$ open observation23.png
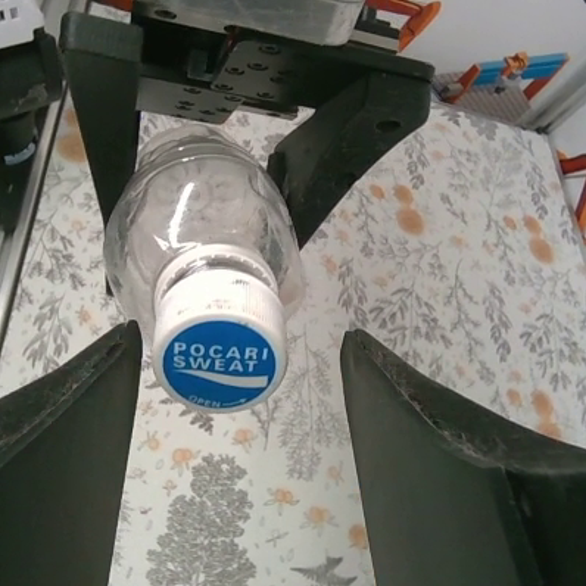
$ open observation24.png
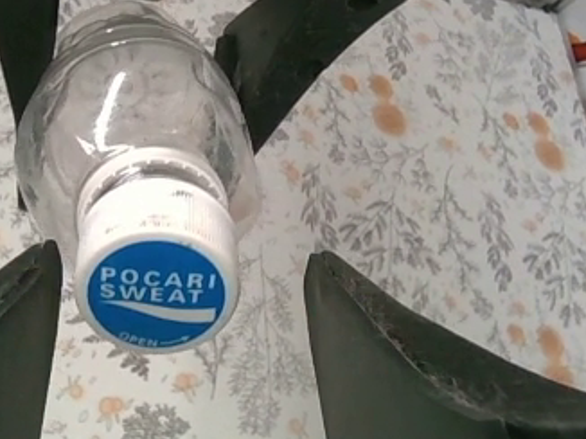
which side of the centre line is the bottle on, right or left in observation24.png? Left
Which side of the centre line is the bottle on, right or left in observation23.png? Left
